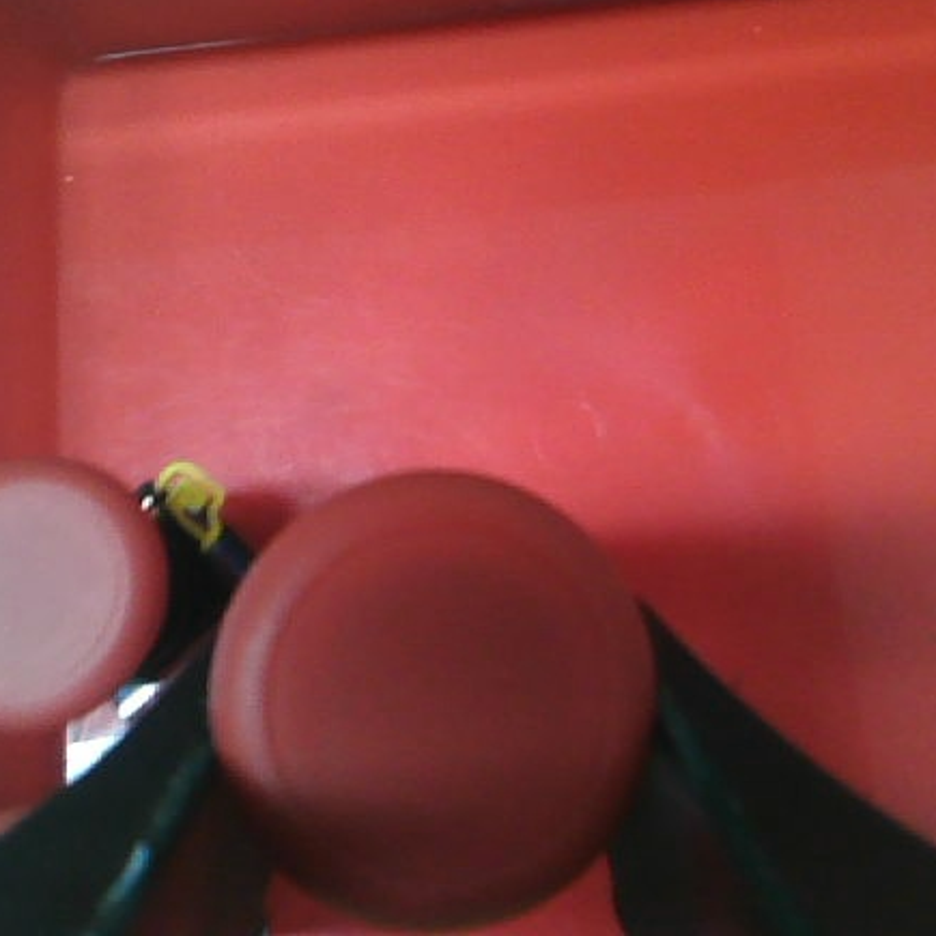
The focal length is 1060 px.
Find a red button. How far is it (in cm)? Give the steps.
Location: (431, 678)
Opposite edges: (326, 503), (549, 894)
Apparent size = sqrt((549 - 326)^2 + (894 - 503)^2) = 450 px
True size: about 3.5 cm
Distance = focal length * true size / apparent size = 1060 * 3.5 / 450 = 8.2 cm
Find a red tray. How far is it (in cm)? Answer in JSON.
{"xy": [302, 205], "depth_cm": 25.0}
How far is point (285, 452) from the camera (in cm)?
23.4
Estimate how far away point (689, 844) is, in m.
0.079
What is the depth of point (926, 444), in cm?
23.0
